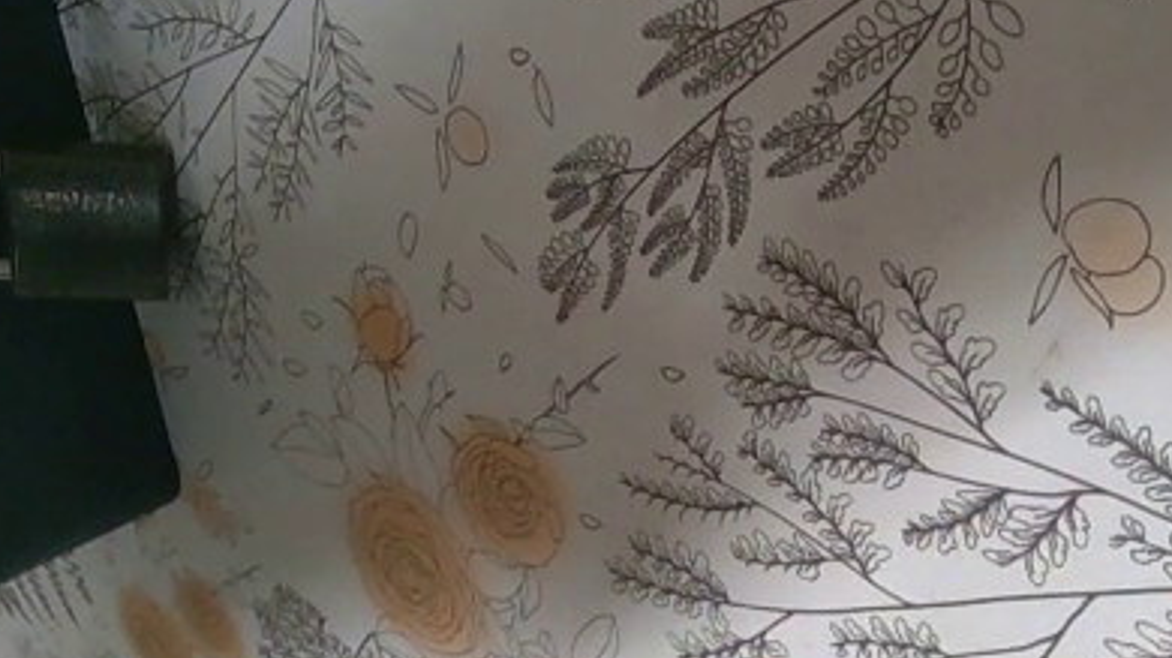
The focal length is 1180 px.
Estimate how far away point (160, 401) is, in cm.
27.6
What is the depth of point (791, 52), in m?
0.140
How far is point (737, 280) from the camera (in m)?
0.158
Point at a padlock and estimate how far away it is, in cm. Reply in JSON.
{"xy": [91, 208], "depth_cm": 22.3}
